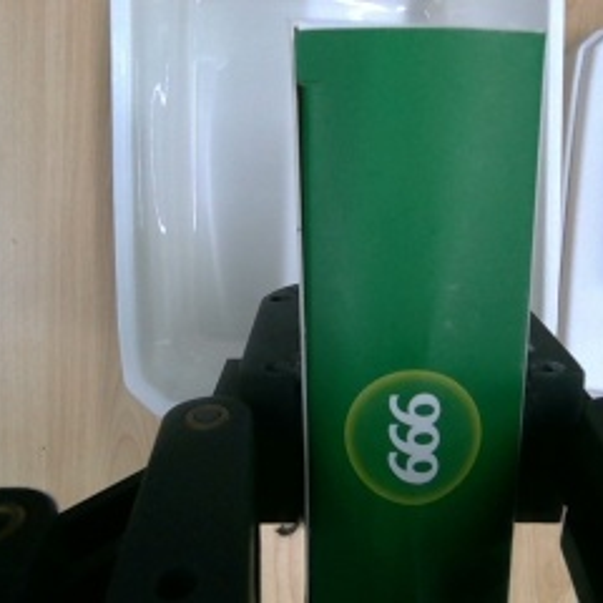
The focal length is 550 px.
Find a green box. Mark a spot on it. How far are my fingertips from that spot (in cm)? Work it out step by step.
Where the fingertips would meet: at (386, 332), depth ≈ 11.2 cm
Green box: at (420, 96), depth ≈ 6.2 cm
Forward = object depth - fingertip depth = 6.2 - 11.2 = -5.0 cm
Right of the fingertips ≈ 0.0 cm
Down from the fingertips ≈ -3.0 cm
Total distance = √(forward² + right² + down²) = √((-5.0)² + 0.0² + (-3.0)²) = 5.8 cm
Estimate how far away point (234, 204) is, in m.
0.33
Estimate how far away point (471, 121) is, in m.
0.06
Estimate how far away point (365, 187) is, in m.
0.06
